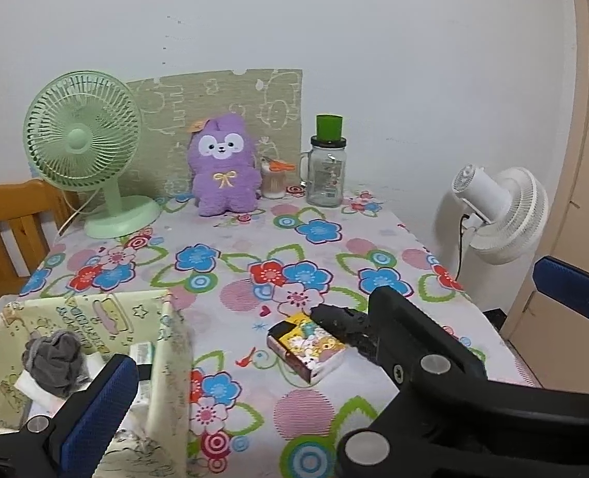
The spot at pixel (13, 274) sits 67.6 cm from the camera.
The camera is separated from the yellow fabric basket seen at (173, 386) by 20.4 cm.
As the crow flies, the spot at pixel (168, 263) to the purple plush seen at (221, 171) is 22.1 cm.
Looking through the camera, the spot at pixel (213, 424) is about 25.0 cm away.
